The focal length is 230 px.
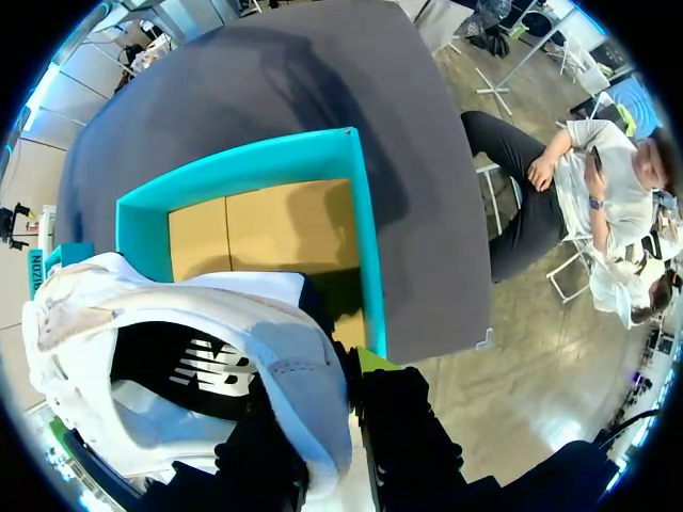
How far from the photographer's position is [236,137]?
344 mm

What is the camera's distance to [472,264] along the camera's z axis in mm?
348

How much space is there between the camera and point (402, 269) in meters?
0.351

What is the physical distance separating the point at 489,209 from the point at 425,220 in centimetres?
107.9

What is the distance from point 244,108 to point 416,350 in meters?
0.559

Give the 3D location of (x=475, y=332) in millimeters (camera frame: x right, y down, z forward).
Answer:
(256, 133, 354)

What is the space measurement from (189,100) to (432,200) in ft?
1.908

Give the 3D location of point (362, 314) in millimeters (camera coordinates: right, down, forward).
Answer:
(36, 83, 348)

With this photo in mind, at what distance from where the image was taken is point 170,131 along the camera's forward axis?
34.6 centimetres

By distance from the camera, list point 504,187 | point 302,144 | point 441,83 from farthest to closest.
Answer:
point 504,187
point 441,83
point 302,144

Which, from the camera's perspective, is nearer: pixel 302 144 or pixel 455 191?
pixel 302 144

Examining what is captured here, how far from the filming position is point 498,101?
1067 millimetres

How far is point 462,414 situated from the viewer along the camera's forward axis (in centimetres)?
118.9

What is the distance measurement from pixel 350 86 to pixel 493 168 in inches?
42.22

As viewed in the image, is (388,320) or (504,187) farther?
(504,187)

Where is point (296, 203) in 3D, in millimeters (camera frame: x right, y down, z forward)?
(-69, -92, 345)

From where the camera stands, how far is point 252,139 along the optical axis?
344 millimetres

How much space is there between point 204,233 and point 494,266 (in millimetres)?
841

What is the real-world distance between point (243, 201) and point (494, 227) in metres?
1.322

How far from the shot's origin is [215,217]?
0.348m

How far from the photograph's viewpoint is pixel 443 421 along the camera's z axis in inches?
47.07

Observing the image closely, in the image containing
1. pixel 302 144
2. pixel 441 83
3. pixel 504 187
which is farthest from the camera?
pixel 504 187

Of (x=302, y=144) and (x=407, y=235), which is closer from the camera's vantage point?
(x=302, y=144)
